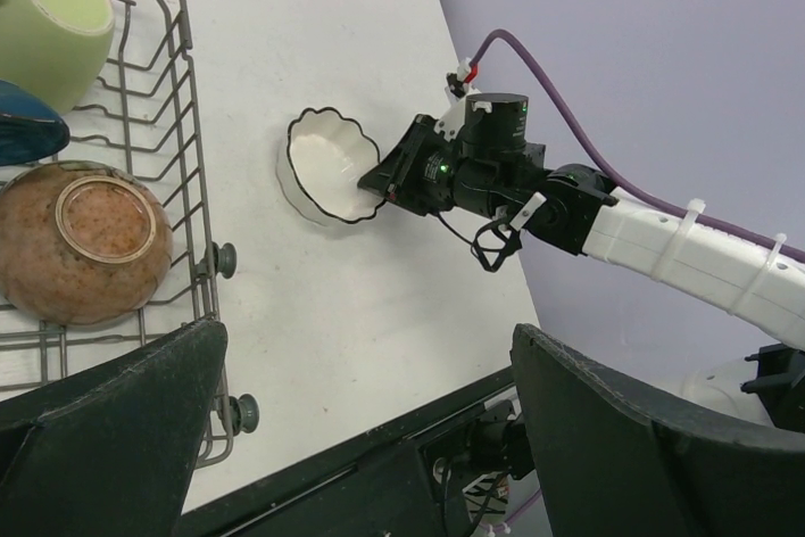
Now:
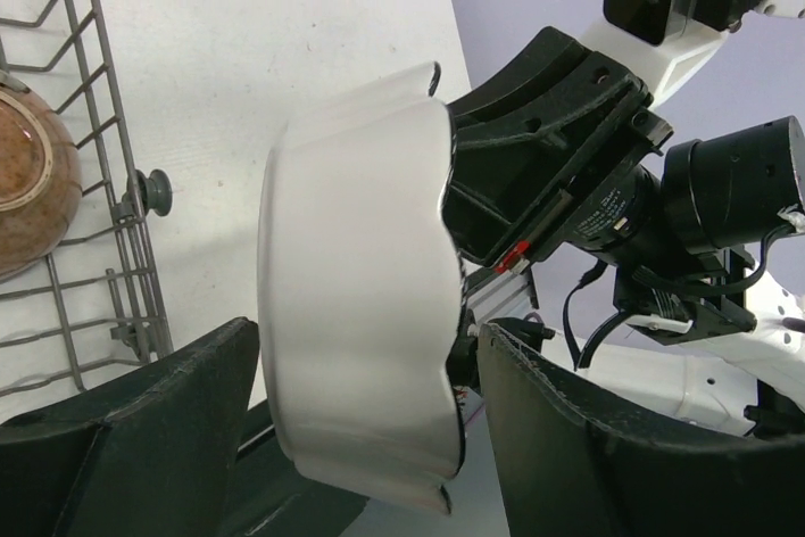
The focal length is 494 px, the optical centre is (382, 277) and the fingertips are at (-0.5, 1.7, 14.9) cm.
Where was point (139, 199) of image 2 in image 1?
[212, 263]
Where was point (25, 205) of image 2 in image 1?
[132, 261]
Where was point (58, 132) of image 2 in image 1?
[161, 216]
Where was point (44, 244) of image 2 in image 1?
[140, 294]
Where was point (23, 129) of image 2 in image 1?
[139, 209]
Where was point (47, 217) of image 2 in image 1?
[145, 273]
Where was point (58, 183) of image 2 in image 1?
[156, 249]
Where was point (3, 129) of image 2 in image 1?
[127, 209]
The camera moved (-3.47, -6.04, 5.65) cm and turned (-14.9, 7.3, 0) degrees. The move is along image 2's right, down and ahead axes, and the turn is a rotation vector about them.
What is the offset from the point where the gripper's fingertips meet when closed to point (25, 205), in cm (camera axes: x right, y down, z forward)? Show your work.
Same point in image 1: (132, 261)
Lens distortion: small
With the camera's turn undone = (132, 261) rotated by (14.9, -7.3, 0) degrees = (33, 121)
Parallax in y = 121 − 205 = -84 px
Pixels from centre = 121 − 277 = -156 px
Depth = (focal length × move down − pixels from centre × move ahead) ÷ parallax = (494 × (-6.04) − (-156) × 5.65) ÷ (-84) = (-2983.76 − (-881.4)) ÷ (-84) = -2102.36 ÷ (-84) = 25.0 cm
Right of the camera ≈ -18.4 cm
Down from the camera ≈ -3.7 cm
From the fingertips = (right, down, depth) − fingertips = (-18.4, -3.7, 25.0) − (-0.5, 1.7, 14.9) = (-17.9, -5.4, 10.1) cm
Between the fingers? no
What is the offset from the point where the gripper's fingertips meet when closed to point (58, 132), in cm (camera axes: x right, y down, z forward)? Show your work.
Same point in image 1: (161, 216)
Lens distortion: small
With the camera's turn undone = (161, 216) rotated by (14.9, -7.3, 0) degrees = (60, 68)
Parallax in y = 68 − 132 = -64 px
Pixels from centre = 68 − 277 = -209 px
Depth = (focal length × move down − pixels from centre × move ahead) ÷ parallax = (494 × (-6.04) − (-209) × 5.65) ÷ (-64) = (-2983.76 − (-1180.85)) ÷ (-64) = -1802.91 ÷ (-64) = 28.2 cm
Right of the camera ≈ -18.8 cm
Down from the camera ≈ -8.3 cm
From the fingertips = (right, down, depth) − fingertips = (-18.8, -8.3, 28.2) − (-0.5, 1.7, 14.9) = (-18.3, -10.0, 13.3) cm
Between the fingers? no
